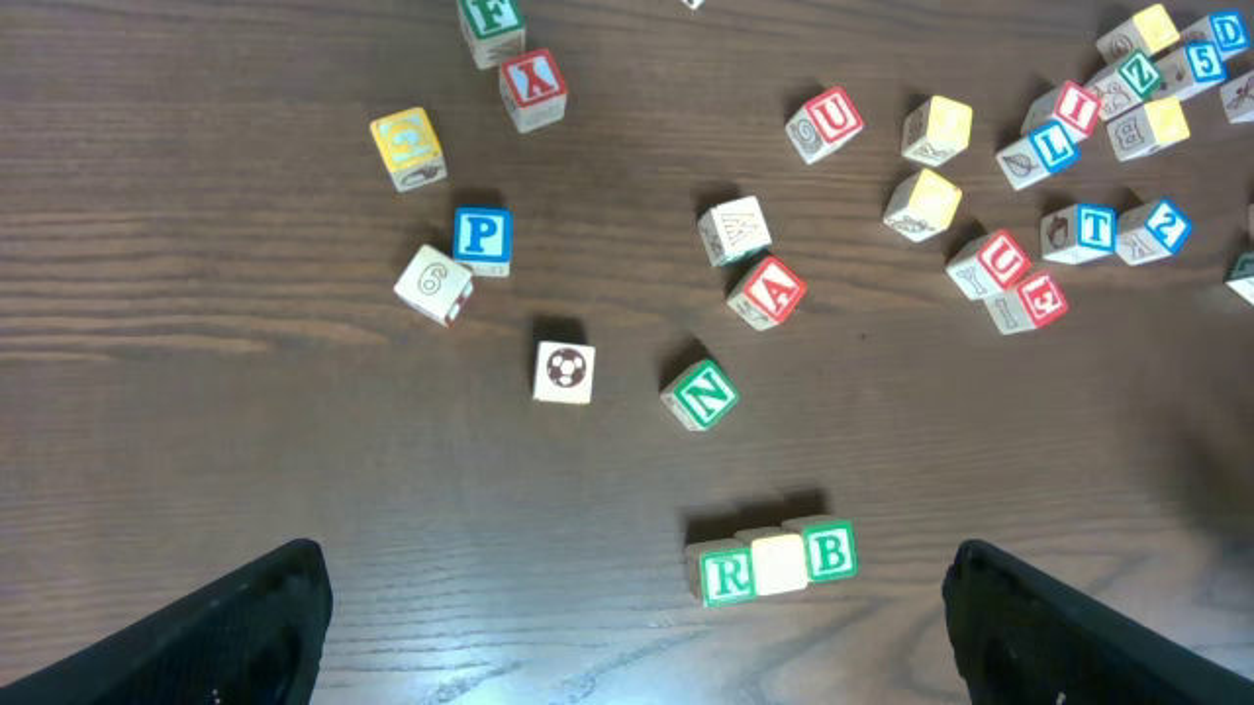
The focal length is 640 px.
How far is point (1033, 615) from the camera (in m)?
0.07
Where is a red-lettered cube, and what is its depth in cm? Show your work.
Location: (769, 292)
Opposite edges: (746, 321), (789, 270)
Apparent span = √((789 − 746)² + (321 − 270)²) = 67 px
Real span ≈ 3.9 cm
Depth = focal length × real span / apparent span = 640 × 3.9 / 67 = 37.3 cm
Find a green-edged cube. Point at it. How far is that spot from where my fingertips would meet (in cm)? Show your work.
Where the fingertips would meet: at (625, 578), depth ≈ 9.5 cm
Green-edged cube: at (702, 394), depth ≈ 35.3 cm
Ahead = object depth − fingertip depth = 35.3 − 9.5 = 25.8 cm
Right of the fingertips ≈ 4.0 cm
Down from the fingertips ≈ -1.1 cm
Straight-line distance = √(ahead² + right² + down²) = √(25.8² + 4.0² + (-1.1)²) = 26.1 cm
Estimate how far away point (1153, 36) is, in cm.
44.4
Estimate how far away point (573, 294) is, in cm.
37.7
